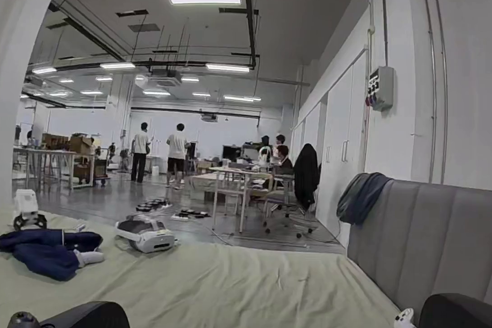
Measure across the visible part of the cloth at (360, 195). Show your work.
Real span ≈ 23.7 cm
Edge pixels: (343, 222), (375, 172)
Apparent span = √((375 - 343)² + (222 - 172)²) = 59 px
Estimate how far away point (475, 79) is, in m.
1.647
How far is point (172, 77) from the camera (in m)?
6.116
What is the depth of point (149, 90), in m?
6.193
